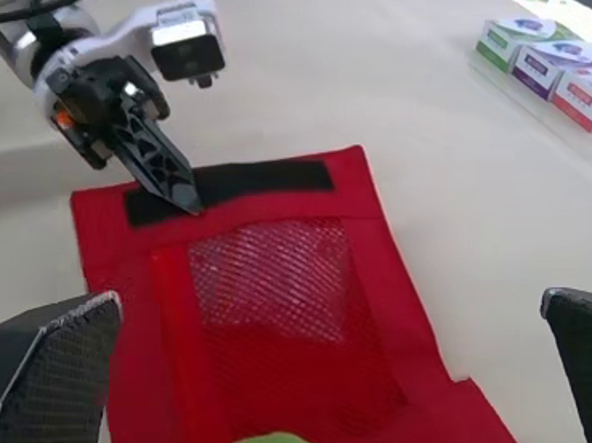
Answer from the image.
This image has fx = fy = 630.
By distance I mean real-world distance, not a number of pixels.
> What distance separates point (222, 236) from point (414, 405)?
14.5 cm.
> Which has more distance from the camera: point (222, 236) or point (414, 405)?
Point (222, 236).
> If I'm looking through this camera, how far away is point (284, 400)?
31.4 cm.
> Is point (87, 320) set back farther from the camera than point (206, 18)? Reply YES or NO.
NO.
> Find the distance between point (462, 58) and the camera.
69.0 cm.
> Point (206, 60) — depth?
38.9 cm.
